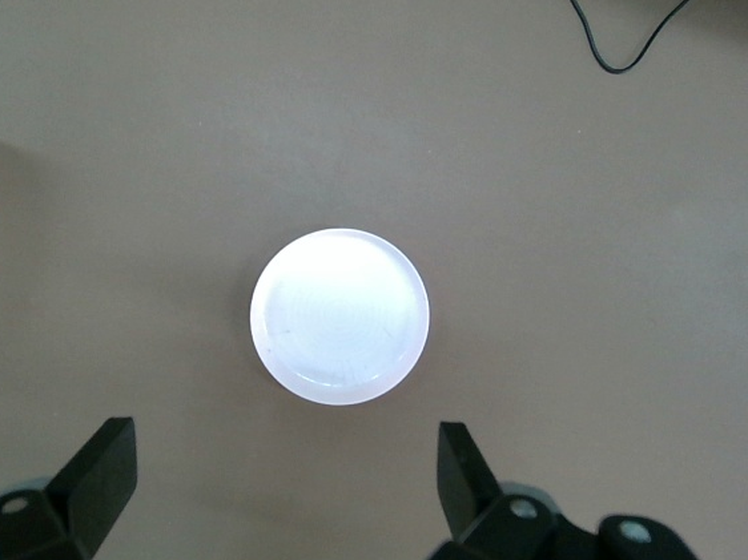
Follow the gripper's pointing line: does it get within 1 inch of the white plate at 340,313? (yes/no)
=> No.
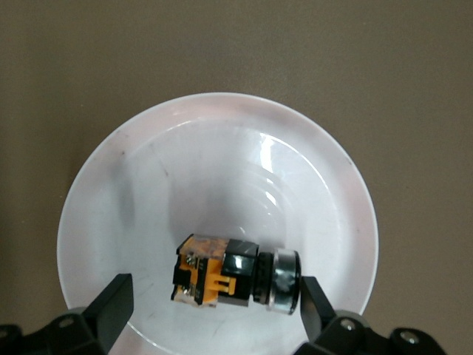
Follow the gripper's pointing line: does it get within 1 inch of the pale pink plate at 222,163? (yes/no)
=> No.
